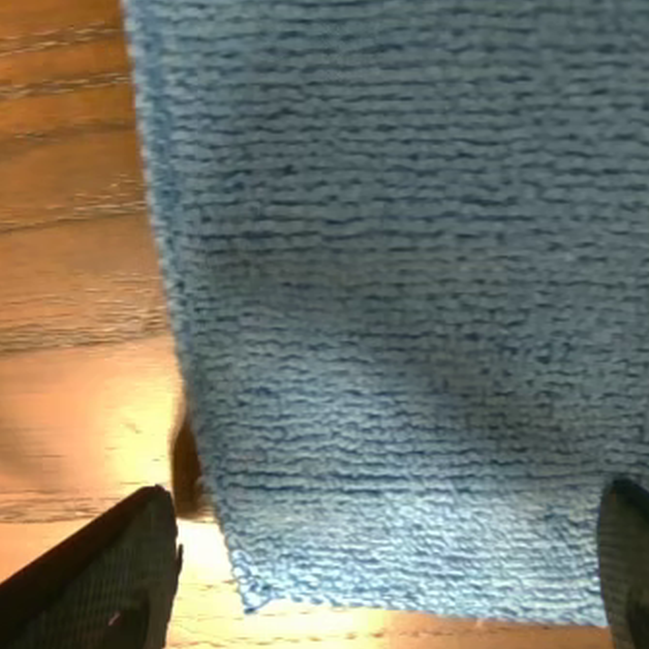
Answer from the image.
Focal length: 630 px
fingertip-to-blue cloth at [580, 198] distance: 6cm.
